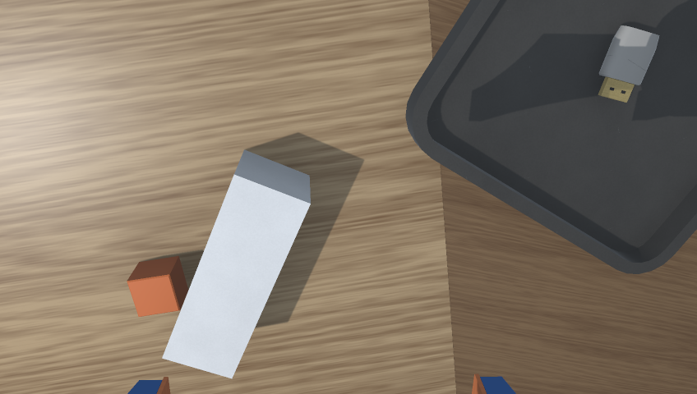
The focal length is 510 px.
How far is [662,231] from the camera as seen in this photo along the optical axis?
27.4 centimetres

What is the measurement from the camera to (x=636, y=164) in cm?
26.3

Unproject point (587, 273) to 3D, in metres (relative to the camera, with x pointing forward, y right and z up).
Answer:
(0.288, 0.135, -0.043)

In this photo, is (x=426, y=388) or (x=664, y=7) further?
(x=426, y=388)

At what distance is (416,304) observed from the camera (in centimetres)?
28.5

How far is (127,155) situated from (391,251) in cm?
14.0

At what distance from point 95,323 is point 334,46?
19.2 cm

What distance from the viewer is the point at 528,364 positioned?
0.31 meters

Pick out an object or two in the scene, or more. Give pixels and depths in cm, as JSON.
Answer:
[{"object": "tray", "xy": [563, 124], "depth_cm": 25.2}, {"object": "plug", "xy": [626, 61], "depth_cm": 23.5}, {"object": "cube", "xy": [158, 286], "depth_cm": 24.5}, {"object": "block", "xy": [239, 264], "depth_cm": 22.4}]

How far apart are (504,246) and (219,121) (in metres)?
0.16

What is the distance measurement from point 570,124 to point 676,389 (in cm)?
20.0

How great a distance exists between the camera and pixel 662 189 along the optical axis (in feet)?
0.88

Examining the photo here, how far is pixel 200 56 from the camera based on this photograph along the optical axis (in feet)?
0.75

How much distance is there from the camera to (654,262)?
0.27m

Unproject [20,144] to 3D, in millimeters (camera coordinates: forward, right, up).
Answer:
(236, -152, 24)

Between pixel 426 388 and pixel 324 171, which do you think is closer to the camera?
pixel 324 171

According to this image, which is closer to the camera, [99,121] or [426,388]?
[99,121]

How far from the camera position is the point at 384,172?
25.6 centimetres
